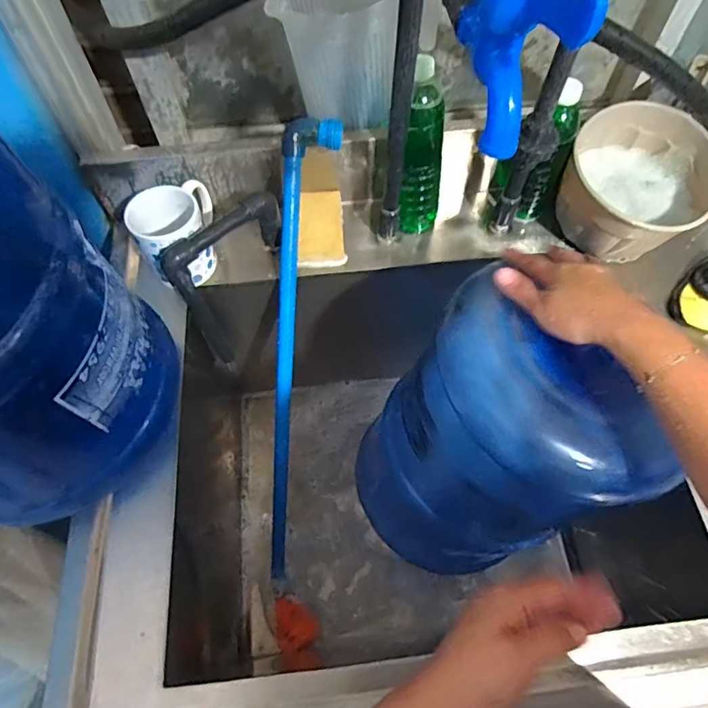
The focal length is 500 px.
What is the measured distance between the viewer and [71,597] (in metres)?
0.458

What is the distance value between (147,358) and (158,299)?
0.737ft

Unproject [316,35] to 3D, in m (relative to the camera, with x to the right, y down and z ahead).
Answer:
(-0.038, -0.326, 0.508)

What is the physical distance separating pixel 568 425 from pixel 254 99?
1.933 ft

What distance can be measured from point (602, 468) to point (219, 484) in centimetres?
58.9

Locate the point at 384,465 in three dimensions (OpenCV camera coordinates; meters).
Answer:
(0.037, 0.132, 0.589)

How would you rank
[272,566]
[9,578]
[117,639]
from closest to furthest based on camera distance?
[117,639]
[9,578]
[272,566]

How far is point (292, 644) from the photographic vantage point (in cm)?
68.7

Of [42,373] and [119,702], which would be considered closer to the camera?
[42,373]

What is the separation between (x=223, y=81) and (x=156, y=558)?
587 mm

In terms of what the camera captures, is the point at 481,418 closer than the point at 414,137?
Yes

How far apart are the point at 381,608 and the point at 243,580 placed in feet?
0.708

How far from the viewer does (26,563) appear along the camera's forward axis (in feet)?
1.813

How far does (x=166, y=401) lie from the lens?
0.498m

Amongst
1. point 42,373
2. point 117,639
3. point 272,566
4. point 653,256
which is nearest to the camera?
point 42,373

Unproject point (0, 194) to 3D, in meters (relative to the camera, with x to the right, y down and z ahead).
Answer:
(-0.222, -0.100, 0.311)

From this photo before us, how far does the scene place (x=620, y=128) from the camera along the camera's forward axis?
61.8cm

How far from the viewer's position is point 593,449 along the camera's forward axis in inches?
15.28

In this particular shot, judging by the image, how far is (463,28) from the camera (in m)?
0.271

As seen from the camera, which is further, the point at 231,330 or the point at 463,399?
the point at 231,330

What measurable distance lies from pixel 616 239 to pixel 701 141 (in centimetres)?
15.0

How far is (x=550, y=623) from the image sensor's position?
31.8 cm

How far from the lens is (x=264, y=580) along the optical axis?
768mm
